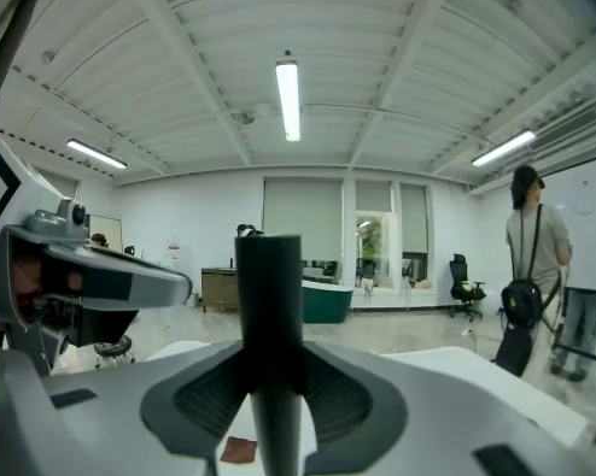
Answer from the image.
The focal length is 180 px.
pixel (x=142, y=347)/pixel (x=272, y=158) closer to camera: pixel (x=142, y=347)
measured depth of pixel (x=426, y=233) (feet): 11
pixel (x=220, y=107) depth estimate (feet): 6
